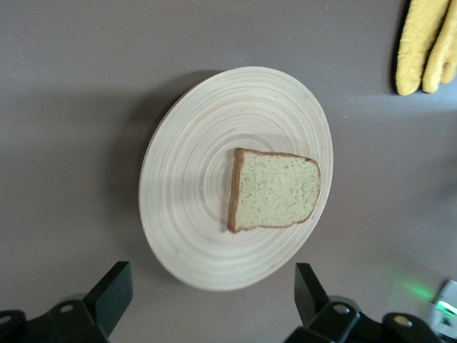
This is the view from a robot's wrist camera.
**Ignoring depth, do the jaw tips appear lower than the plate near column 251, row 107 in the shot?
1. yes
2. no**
1.

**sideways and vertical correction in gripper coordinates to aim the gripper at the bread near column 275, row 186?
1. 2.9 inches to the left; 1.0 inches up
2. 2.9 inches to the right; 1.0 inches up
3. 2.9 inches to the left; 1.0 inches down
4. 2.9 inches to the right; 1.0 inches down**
2.

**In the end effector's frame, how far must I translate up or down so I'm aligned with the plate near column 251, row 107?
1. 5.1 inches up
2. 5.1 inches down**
1.

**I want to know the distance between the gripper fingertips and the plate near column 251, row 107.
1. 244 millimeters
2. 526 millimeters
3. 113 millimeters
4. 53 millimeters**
1.

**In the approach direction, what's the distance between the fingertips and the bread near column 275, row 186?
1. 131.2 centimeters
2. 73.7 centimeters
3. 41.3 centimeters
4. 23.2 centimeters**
4.

